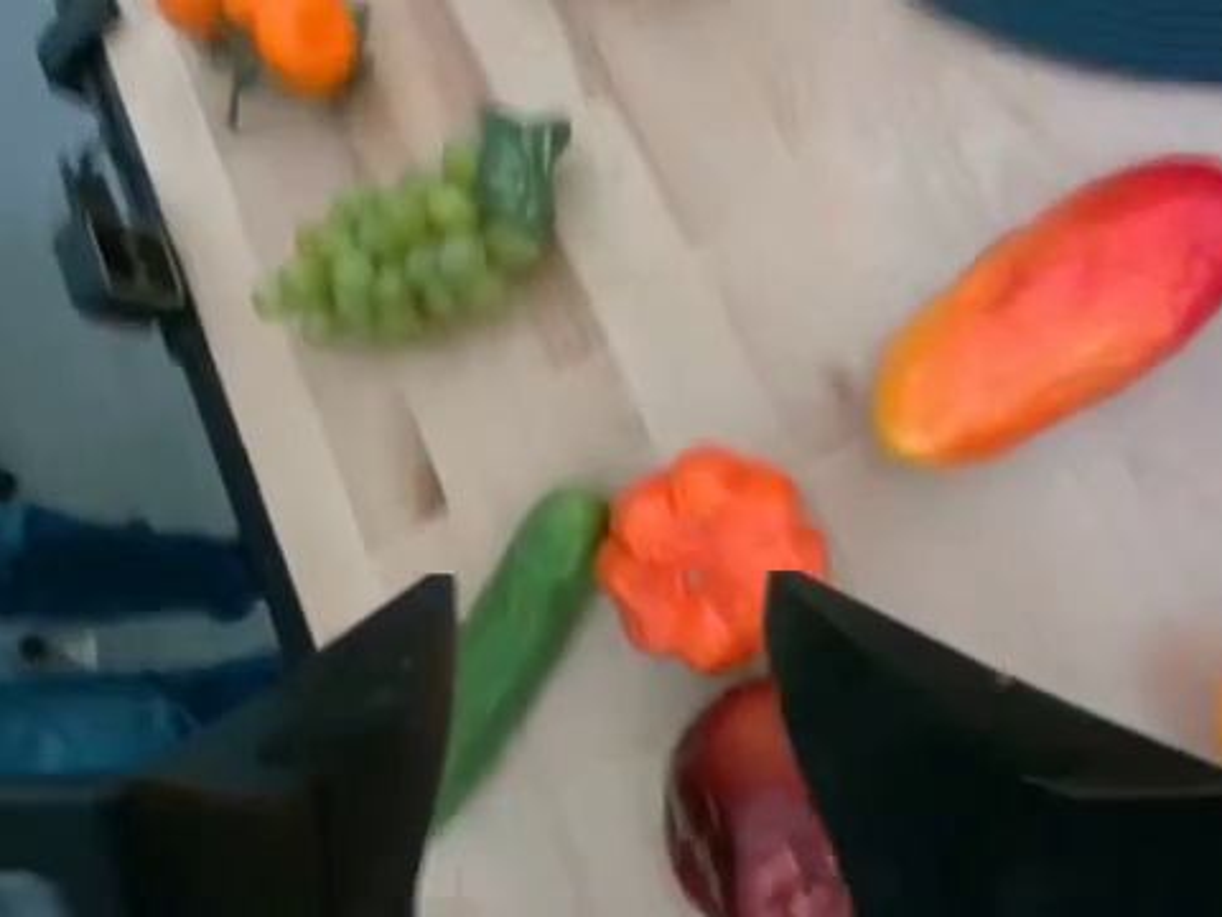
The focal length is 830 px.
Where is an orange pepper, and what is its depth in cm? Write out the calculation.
Location: (711, 526)
Opposite edges: (622, 620), (800, 501)
Size in pixels = √((800 - 622)² + (620 - 501)²) = 214 px
Physical size ≈ 7.0 cm
Depth = focal length × physical size / size in pixels = 830 × 7.0 / 214 = 27.1 cm
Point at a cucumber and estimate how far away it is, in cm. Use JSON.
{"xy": [530, 607], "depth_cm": 30.9}
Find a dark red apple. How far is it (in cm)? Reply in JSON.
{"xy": [749, 849], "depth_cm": 22.7}
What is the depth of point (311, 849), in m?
0.057
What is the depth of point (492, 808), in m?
0.349
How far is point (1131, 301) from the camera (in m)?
0.222
